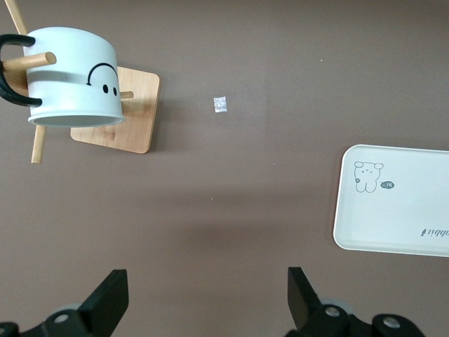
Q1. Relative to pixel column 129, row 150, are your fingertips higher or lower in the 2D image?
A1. In the 2D image, the fingertips appear lower than pixel column 129, row 150.

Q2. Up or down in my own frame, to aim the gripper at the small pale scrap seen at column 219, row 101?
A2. Move the gripper up.

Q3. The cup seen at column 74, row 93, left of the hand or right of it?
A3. Should be left.

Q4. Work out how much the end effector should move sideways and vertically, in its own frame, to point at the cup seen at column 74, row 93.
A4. Go 141 mm to the left and 130 mm up.

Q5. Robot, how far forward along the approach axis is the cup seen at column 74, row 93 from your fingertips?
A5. 114 mm from the fingertips.

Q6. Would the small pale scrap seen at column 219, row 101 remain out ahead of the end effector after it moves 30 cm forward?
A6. Yes.

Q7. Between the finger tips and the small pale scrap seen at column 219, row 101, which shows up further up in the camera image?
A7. The small pale scrap seen at column 219, row 101 is further up in the camera image.

